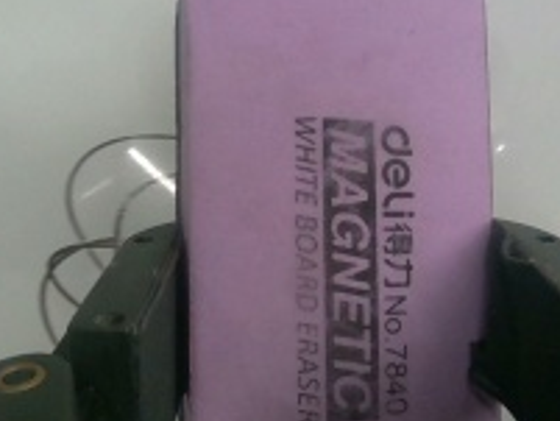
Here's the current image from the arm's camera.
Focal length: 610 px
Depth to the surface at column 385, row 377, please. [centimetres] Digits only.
8.9
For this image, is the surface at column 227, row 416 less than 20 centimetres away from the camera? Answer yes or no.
Yes.
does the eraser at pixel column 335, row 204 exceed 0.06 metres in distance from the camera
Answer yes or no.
Yes.
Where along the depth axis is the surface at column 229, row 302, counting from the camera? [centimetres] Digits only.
8.6
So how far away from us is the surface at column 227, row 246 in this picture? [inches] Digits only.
3.4
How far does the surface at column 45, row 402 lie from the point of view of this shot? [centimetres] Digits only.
6.1
